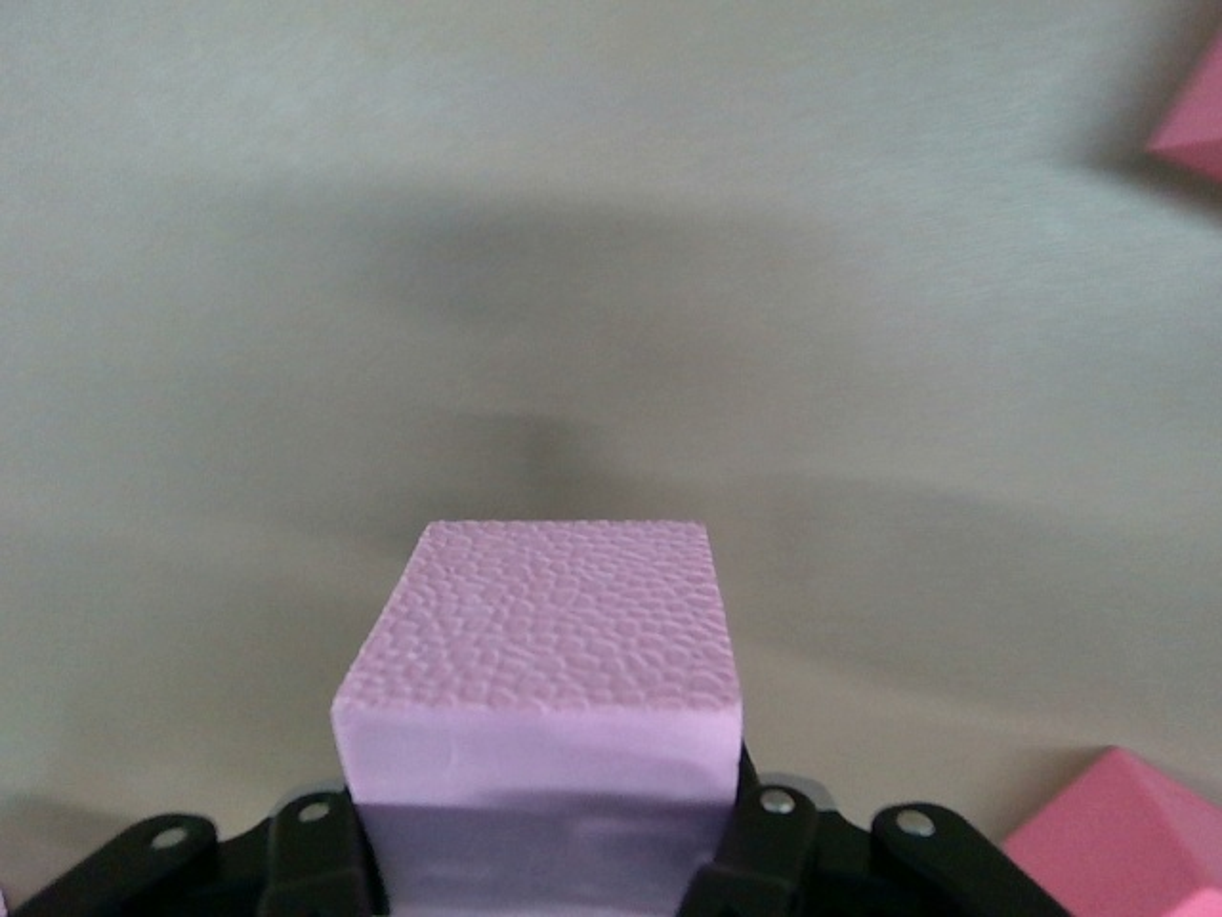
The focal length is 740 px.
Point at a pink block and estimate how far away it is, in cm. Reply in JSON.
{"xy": [537, 715], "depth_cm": 10.2}
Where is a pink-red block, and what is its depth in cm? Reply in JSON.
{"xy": [1190, 134], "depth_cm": 18.4}
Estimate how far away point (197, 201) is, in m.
0.262
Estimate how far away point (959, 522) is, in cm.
24.3
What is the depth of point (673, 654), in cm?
11.3
